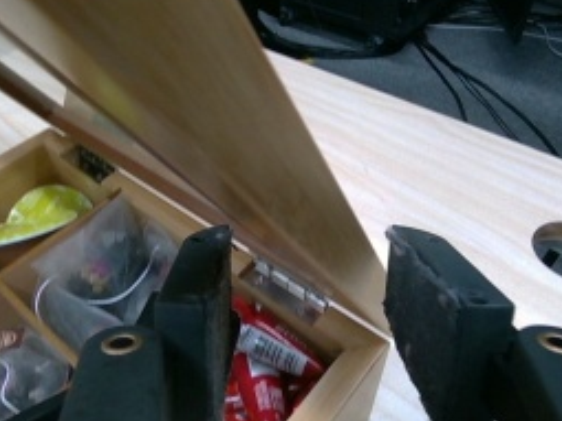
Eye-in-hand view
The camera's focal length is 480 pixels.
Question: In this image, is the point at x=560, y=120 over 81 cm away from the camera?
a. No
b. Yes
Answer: b

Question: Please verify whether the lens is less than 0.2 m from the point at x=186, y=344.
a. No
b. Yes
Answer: b

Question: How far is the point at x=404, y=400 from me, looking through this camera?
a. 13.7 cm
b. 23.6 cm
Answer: b

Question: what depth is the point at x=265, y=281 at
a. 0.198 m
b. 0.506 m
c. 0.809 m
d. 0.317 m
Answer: a

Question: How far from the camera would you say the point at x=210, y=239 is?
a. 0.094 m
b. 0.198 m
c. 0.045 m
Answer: a

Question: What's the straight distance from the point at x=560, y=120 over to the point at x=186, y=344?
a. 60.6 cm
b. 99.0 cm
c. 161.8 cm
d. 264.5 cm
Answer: c

